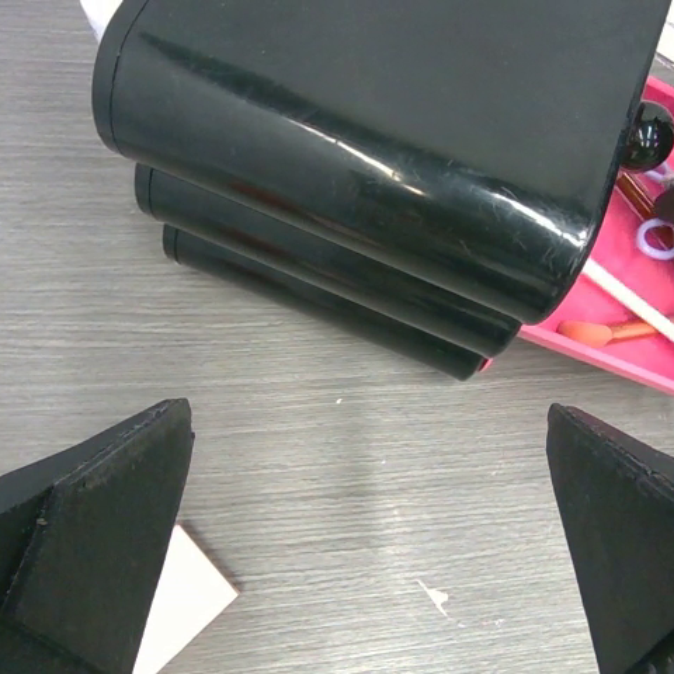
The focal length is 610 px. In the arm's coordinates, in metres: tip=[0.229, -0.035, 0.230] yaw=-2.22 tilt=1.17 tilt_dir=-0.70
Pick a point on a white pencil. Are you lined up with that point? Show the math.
White pencil: at (607, 281)
Spot straight below the gripper: (330, 477)
Offset right in the picture ~ 0.143 m
Offset up in the picture ~ 0.098 m
Picture right, in the arm's axes = (cos(yaw), sin(yaw)) = (cos(-2.22), sin(-2.22)) = (-0.605, -0.797)
Picture up, in the arm's axes = (-sin(yaw), cos(yaw)) = (0.797, -0.605)
Move = offset right * picture right + offset up * picture up = 0.143 * (-0.605, -0.797) + 0.098 * (0.797, -0.605) = (-0.008, -0.173) m
Goal = tip + move = (0.229, -0.035) + (-0.008, -0.173) = (0.221, -0.208) m
Distance to move = sqrt((-0.008)**2 + (-0.173)**2) = 0.173 m
Lined up (within 0.02 m)? 0.173 >= 0.02, so no
